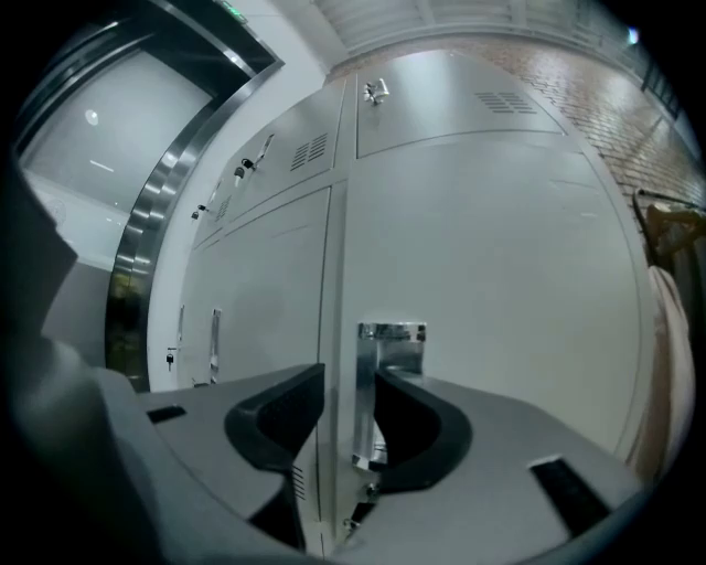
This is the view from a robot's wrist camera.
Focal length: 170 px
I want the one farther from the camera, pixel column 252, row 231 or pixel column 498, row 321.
pixel column 252, row 231
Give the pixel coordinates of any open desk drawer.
not in the image
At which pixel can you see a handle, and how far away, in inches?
column 392, row 337, 4.3 inches
